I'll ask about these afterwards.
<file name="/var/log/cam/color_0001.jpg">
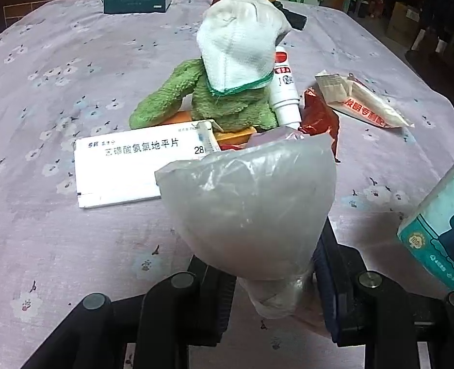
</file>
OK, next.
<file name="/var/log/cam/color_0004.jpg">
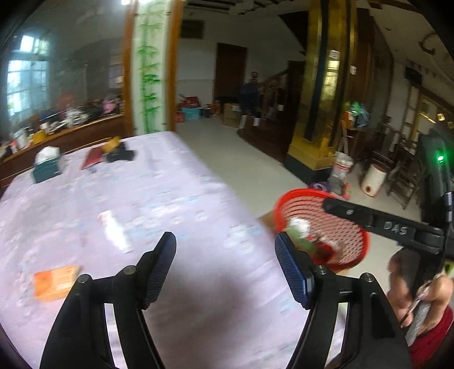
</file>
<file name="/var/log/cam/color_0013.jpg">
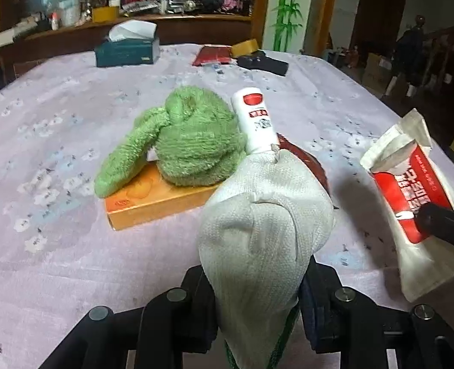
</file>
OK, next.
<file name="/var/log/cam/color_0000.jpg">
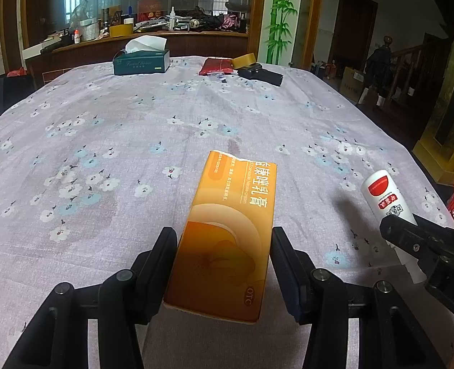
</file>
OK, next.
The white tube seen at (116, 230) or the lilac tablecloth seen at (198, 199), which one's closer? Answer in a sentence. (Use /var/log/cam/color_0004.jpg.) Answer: Between the lilac tablecloth seen at (198, 199) and the white tube seen at (116, 230), the one that comes first in depth is the white tube.
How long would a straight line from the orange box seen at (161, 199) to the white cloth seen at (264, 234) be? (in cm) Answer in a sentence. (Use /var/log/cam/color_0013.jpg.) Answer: Measured point to point, the orange box seen at (161, 199) and the white cloth seen at (264, 234) are 11.9 centimetres apart.
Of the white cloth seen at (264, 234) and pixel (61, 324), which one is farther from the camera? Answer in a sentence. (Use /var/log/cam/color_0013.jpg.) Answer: Comparing the white cloth seen at (264, 234) and pixel (61, 324), the more distant object is pixel (61, 324).
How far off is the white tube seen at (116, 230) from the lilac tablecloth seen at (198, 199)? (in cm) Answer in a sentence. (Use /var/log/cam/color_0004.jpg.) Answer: The 3D distance between the lilac tablecloth seen at (198, 199) and the white tube seen at (116, 230) comes to 17.5 centimetres.
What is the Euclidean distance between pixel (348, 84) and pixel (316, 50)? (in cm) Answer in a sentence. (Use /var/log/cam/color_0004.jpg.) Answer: A string stretched from pixel (348, 84) to pixel (316, 50) would measure 50.4 centimetres.
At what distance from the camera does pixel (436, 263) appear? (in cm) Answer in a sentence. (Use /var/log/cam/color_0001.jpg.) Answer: By my estimate, pixel (436, 263) is 12.4 centimetres from the camera.
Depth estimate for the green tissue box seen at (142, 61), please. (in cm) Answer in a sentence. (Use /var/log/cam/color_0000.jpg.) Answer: The camera is separated from the green tissue box seen at (142, 61) by 47.6 centimetres.
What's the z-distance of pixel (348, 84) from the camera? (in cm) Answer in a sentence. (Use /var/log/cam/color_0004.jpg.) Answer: Pixel (348, 84) is at a depth of 130.4 centimetres.
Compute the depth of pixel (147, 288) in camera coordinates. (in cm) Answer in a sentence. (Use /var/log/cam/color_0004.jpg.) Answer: Pixel (147, 288) sits 6.3 centimetres from the camera.
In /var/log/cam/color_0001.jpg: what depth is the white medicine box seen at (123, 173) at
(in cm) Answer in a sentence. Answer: The white medicine box seen at (123, 173) lies at roughly 21.2 centimetres from the camera.
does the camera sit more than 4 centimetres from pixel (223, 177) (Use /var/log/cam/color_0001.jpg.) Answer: Yes.
